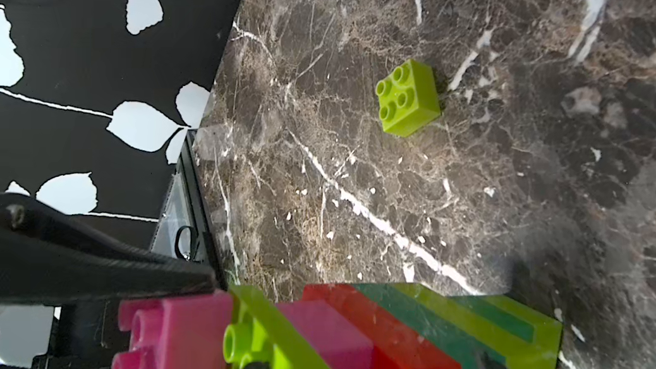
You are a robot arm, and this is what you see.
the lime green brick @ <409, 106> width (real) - 1.4 inches
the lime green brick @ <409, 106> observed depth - 9.6 inches
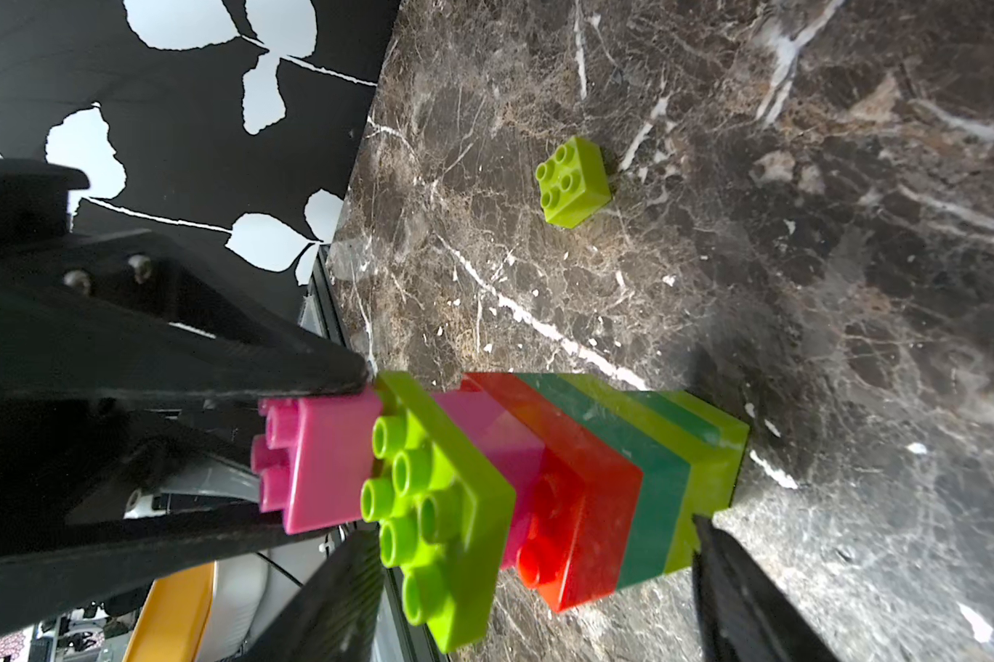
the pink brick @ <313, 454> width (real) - 1.2 inches
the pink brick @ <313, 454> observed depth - 4.7 inches
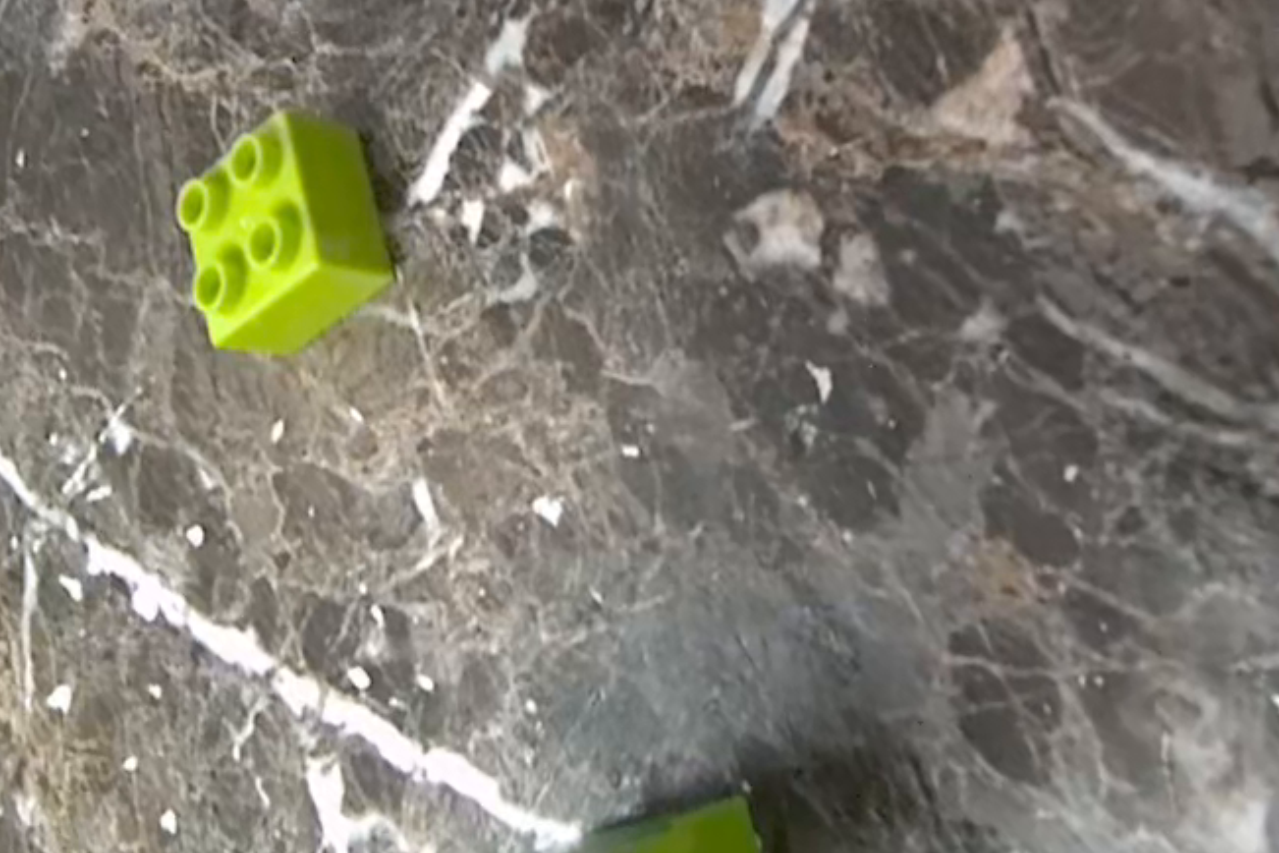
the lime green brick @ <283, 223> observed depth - 9.3 inches
